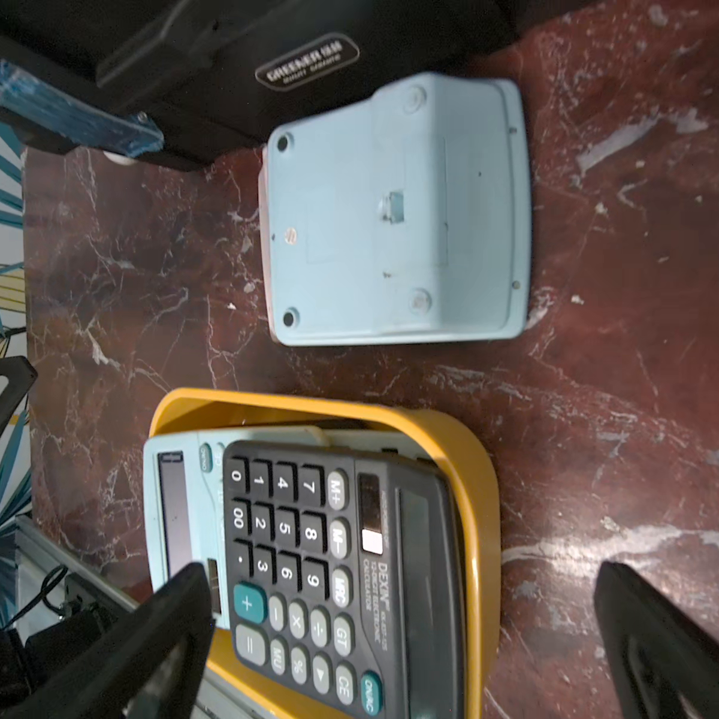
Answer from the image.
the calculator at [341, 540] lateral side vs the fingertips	left
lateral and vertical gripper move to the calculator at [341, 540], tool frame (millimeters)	left by 29, down by 71
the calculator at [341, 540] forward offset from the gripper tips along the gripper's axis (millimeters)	71
